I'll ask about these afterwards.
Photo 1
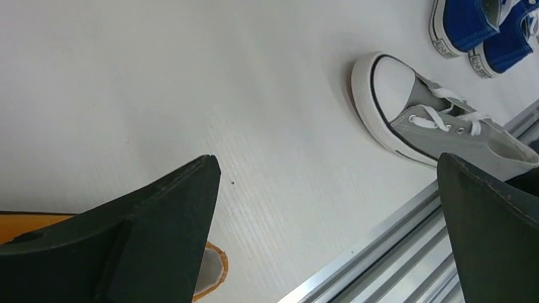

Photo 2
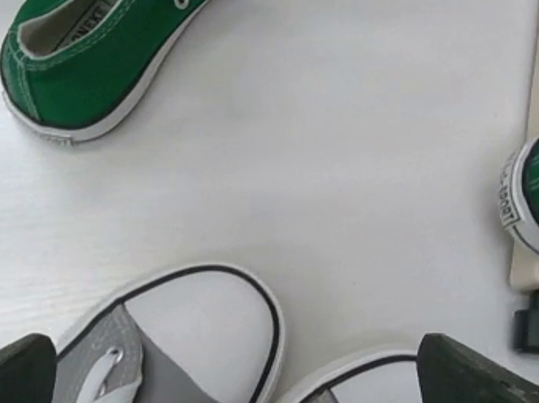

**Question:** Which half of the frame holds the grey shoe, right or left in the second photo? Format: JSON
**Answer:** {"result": "left"}

